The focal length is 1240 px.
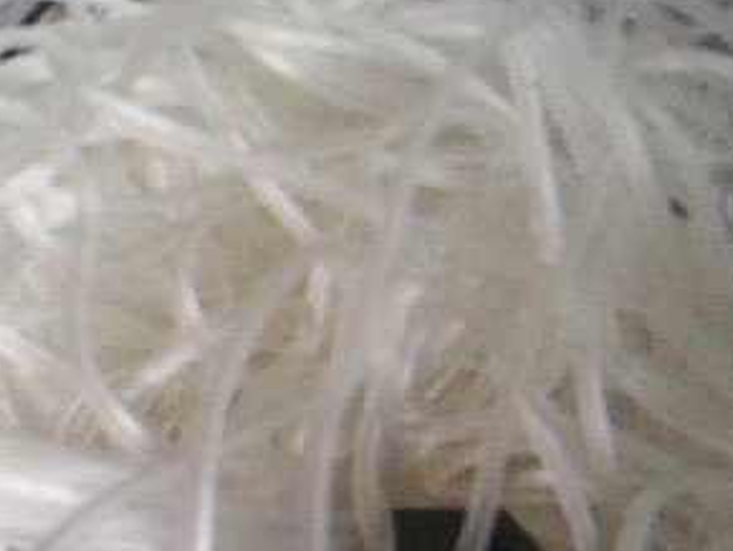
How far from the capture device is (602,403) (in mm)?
117

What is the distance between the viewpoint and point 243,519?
0.10 meters

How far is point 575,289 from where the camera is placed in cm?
12.3

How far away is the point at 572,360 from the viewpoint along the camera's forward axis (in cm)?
11.9

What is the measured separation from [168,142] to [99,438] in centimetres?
3.1

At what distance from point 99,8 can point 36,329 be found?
46mm

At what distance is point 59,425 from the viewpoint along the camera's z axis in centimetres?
11.5

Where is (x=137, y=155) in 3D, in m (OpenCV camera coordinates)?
(-0.023, -0.012, 0.126)

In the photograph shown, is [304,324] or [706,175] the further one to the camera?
[706,175]

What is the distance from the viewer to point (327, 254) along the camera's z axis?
0.12 m

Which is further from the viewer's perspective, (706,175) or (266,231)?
(706,175)

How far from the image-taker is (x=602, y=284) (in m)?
0.12

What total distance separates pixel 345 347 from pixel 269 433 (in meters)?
0.01

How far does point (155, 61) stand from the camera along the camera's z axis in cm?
12.9

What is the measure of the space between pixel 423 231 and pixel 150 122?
3.0 cm

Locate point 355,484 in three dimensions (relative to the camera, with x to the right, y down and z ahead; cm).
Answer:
(-0.1, 1.8, 11.0)

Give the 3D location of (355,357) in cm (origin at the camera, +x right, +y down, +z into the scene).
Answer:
(-0.1, 0.7, 11.4)

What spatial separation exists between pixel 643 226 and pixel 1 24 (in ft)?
0.41

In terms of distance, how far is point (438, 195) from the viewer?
4.92 inches

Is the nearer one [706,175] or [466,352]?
[466,352]

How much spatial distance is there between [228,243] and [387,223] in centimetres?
1.6
